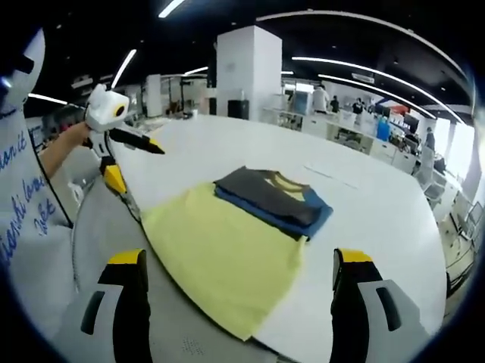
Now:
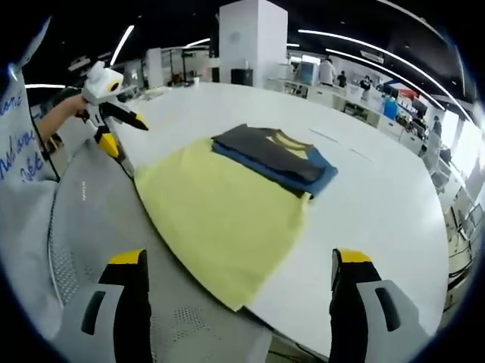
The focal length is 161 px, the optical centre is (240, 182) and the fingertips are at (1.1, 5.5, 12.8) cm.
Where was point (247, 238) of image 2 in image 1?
[251, 279]
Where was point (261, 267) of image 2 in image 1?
[264, 303]
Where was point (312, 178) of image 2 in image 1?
[309, 221]
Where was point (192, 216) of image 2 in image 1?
[199, 259]
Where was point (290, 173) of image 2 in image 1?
[288, 218]
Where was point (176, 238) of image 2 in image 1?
[185, 278]
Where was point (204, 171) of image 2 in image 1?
[209, 216]
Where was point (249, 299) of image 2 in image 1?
[255, 330]
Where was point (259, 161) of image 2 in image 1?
[259, 206]
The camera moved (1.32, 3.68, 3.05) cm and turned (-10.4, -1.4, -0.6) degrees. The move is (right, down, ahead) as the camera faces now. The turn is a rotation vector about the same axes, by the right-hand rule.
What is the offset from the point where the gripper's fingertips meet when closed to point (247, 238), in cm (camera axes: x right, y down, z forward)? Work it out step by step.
Match in image 1: (251, 279)
Lens distortion: too large to triangulate
Depth by eye ~ 23.1 cm
Right of the camera ~ 1.1 cm
Down from the camera ~ 8.5 cm
From the fingertips = (right, down, depth) - fingertips = (1.1, 8.5, 23.1) - (1.1, 5.5, 12.8) = (0.0, 3.0, 10.3) cm
Would closing now pinch that exact spot? no
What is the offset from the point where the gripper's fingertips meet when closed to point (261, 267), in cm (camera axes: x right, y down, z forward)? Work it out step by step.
Match in image 1: (264, 303)
Lens distortion: too large to triangulate
Depth by eye ~ 19.6 cm
Right of the camera ~ 3.0 cm
Down from the camera ~ 11.6 cm
From the fingertips = (right, down, depth) - fingertips = (3.0, 11.6, 19.6) - (1.1, 5.5, 12.8) = (1.9, 6.1, 6.8) cm
Would closing now pinch that exact spot? no
